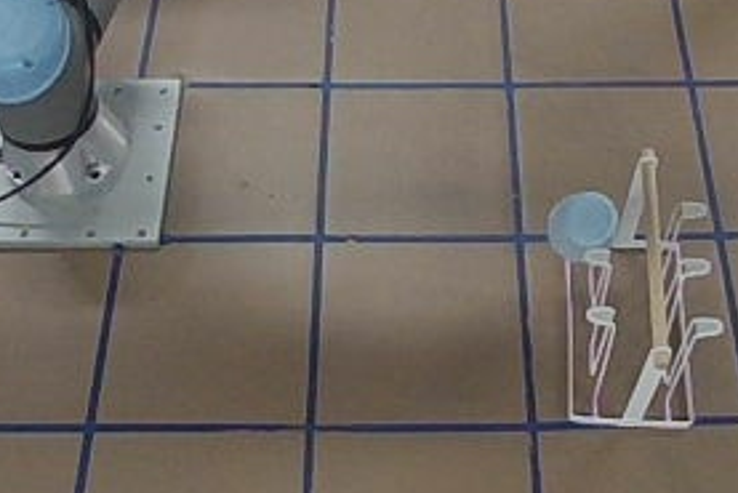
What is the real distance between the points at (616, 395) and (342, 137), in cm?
47.6
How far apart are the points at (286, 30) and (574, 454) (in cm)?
70.1
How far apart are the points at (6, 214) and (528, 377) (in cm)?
65.0
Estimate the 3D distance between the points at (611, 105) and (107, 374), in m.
0.708
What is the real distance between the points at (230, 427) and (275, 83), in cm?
48.3
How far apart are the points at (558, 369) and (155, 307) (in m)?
0.465
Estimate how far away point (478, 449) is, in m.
1.053
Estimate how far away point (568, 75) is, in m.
1.304
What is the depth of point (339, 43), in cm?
133.8
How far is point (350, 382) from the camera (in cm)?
108.7
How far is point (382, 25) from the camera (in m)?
1.351
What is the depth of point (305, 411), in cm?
106.9
